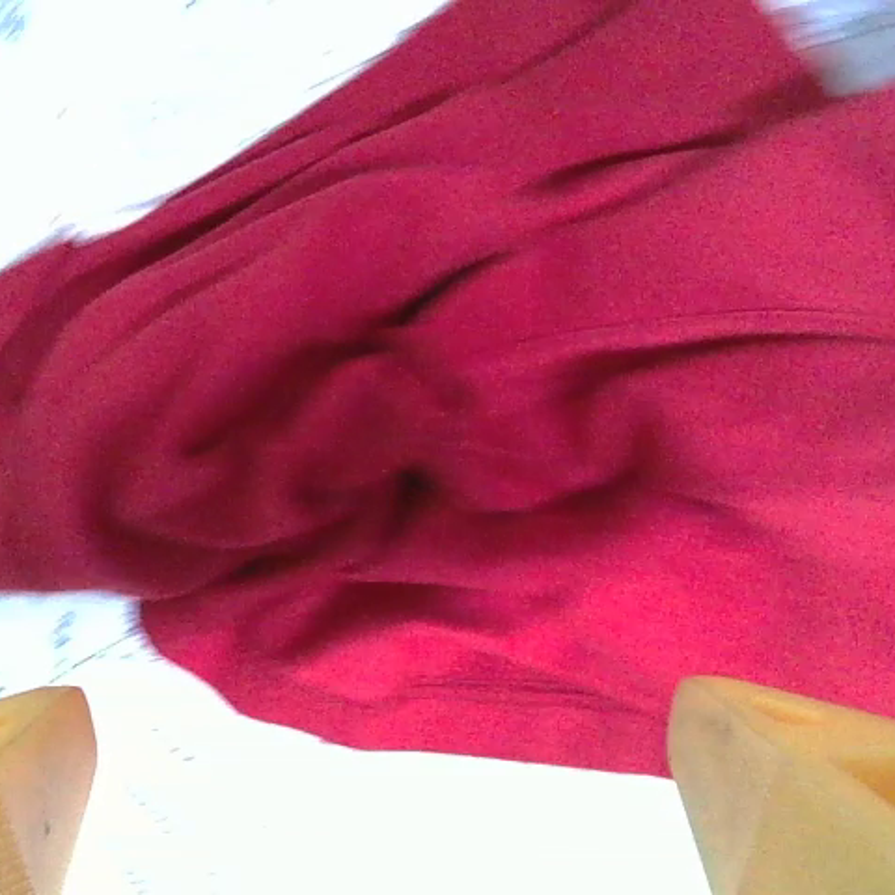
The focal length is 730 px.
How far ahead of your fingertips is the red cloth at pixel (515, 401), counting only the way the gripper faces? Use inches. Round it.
4
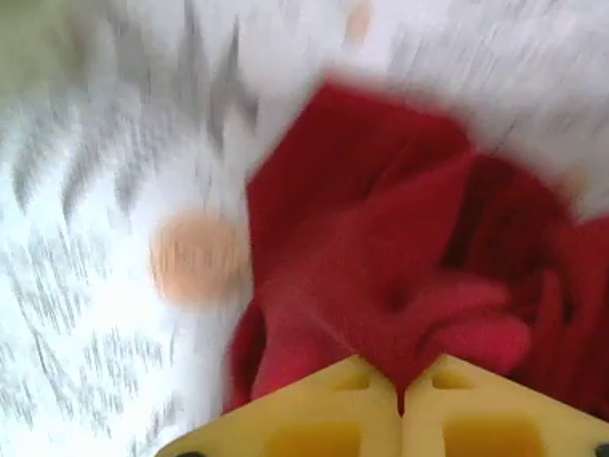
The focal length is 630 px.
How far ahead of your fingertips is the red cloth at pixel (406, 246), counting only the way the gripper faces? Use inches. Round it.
5
